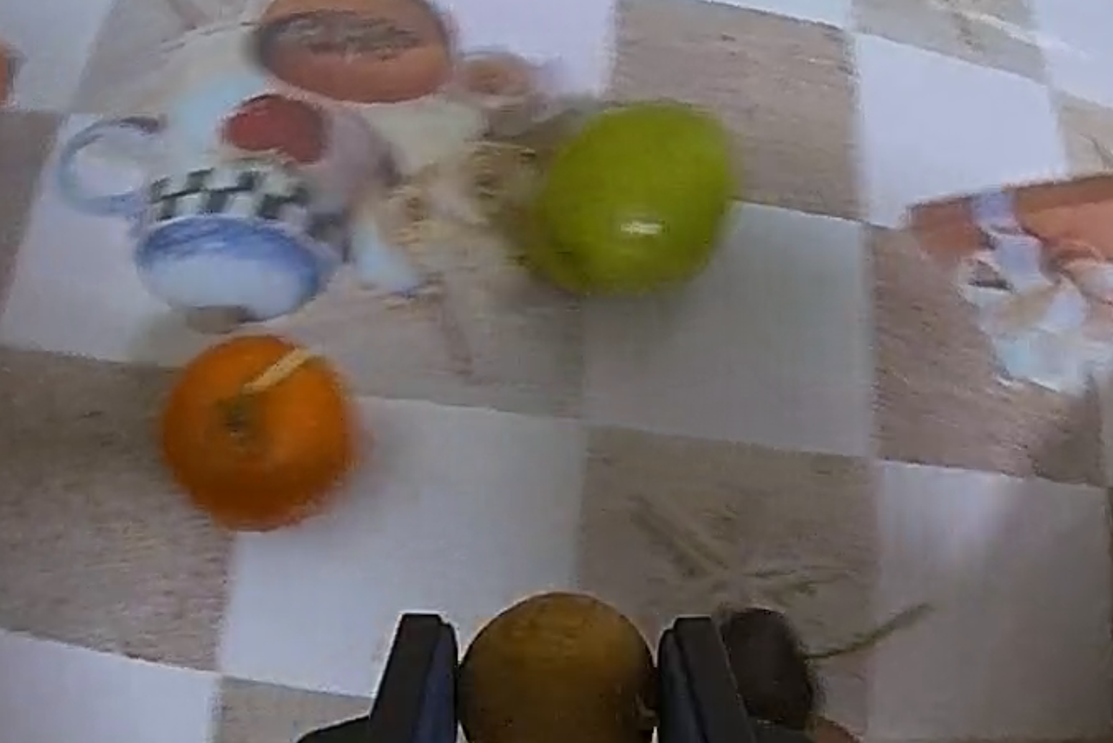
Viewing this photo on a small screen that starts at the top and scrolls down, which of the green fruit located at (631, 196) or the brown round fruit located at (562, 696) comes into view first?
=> the green fruit
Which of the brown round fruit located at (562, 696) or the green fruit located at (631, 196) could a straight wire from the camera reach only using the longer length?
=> the green fruit
